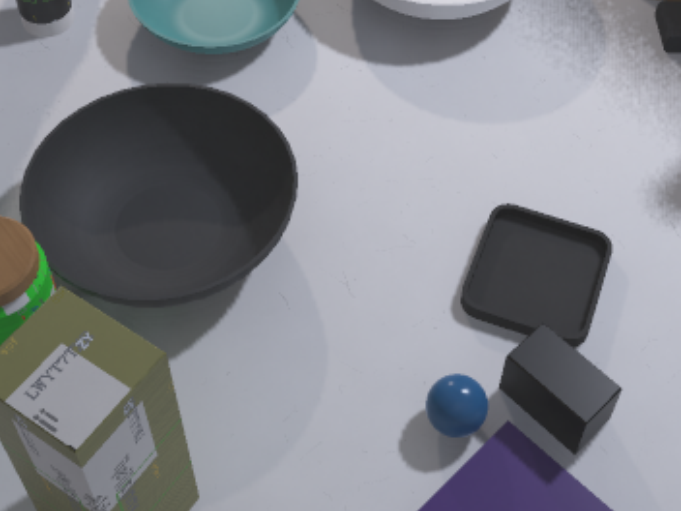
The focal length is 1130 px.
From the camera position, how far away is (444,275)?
0.807 m

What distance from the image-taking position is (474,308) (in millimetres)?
778

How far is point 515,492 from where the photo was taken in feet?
2.325

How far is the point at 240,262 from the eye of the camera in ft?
2.607

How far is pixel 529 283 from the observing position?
799 millimetres
